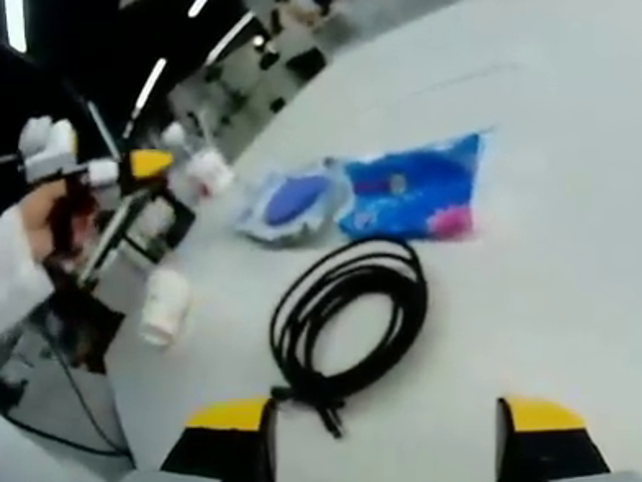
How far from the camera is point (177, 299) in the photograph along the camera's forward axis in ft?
1.385

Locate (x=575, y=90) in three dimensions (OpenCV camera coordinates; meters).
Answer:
(0.215, -0.134, 0.220)

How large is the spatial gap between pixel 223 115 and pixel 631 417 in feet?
16.174

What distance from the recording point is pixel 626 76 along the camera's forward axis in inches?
7.31

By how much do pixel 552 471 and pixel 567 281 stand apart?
119 millimetres

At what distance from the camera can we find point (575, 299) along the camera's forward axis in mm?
132

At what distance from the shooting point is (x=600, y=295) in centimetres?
12.3

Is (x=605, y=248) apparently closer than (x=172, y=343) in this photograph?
Yes

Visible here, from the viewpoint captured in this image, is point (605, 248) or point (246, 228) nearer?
point (605, 248)

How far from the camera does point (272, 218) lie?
0.404m

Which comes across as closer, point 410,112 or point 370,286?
point 370,286

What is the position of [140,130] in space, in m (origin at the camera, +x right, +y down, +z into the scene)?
(-2.663, -1.563, 4.349)

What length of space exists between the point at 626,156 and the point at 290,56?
3.635 m

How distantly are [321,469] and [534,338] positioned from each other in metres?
0.134

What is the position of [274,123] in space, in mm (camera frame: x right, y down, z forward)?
(-134, -318, 909)

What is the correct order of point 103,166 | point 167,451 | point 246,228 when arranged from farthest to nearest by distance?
point 246,228, point 103,166, point 167,451

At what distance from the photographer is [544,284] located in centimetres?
15.0

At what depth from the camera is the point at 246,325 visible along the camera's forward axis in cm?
31.5

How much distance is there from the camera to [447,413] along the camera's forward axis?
142 mm

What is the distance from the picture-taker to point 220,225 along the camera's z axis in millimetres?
587

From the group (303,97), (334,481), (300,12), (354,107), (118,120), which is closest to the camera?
(334,481)

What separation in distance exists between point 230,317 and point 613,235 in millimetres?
335

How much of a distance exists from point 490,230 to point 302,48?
3.508 m
